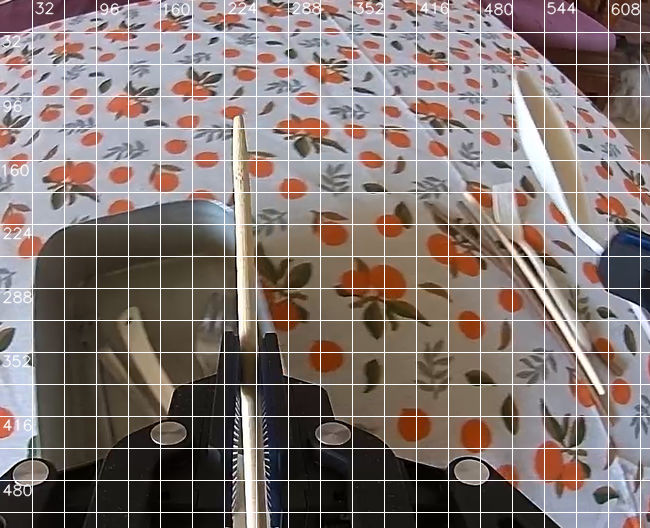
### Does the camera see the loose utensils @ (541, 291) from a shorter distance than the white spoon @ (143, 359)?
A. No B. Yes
A. No

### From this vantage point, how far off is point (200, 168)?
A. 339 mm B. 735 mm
A. 339 mm

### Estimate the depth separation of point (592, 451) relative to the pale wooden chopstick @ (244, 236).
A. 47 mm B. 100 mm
B. 100 mm

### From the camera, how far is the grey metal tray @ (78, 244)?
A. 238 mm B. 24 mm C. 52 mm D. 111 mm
A. 238 mm

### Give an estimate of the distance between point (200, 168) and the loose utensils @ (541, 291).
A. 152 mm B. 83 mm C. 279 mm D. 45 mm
C. 279 mm

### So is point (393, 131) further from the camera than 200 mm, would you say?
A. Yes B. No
A. Yes

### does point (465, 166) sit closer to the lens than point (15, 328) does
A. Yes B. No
B. No

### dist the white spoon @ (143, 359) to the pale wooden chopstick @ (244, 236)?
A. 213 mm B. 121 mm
B. 121 mm

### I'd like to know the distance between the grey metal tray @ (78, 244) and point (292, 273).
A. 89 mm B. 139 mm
B. 139 mm

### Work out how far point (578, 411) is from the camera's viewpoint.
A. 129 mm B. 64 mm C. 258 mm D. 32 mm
C. 258 mm

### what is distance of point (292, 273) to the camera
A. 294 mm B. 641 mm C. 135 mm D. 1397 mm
A. 294 mm

